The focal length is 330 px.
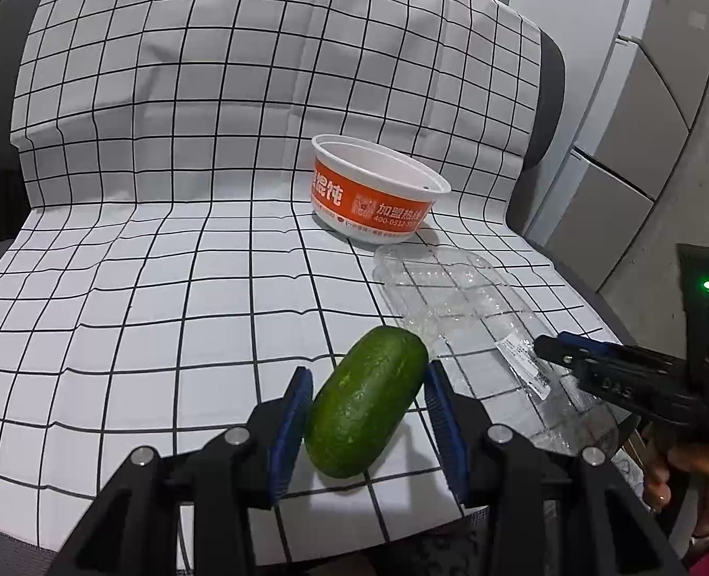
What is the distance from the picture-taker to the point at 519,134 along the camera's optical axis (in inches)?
15.47

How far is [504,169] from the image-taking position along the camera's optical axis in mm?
419

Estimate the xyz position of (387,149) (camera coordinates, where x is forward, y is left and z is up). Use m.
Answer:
(0.365, -0.039, 0.166)

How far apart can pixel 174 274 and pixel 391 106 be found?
0.296 m

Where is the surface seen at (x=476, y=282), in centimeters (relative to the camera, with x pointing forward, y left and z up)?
(31.6, -12.4, 0.6)

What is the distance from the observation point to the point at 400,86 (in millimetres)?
328

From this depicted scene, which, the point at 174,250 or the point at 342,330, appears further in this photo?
the point at 174,250

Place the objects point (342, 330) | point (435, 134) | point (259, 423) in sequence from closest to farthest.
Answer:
point (259, 423)
point (342, 330)
point (435, 134)

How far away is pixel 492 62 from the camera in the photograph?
1.095 ft

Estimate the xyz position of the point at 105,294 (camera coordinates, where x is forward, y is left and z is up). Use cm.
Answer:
(20.1, 19.5, -0.4)

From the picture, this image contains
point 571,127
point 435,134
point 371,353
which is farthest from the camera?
point 571,127

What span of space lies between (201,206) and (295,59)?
7.42 inches

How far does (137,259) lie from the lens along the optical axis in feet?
0.779

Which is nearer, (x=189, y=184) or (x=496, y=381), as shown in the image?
(x=496, y=381)

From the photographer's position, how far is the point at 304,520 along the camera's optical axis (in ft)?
0.378

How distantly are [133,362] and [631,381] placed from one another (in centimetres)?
28.9

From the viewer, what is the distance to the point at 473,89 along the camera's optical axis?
1.143ft

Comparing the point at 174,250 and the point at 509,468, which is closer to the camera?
the point at 509,468

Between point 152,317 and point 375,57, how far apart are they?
33.9 cm

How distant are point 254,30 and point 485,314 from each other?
358 mm

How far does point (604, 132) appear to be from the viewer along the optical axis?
39.6 cm

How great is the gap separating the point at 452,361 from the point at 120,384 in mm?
224

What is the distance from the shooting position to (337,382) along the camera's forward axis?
0.110 meters
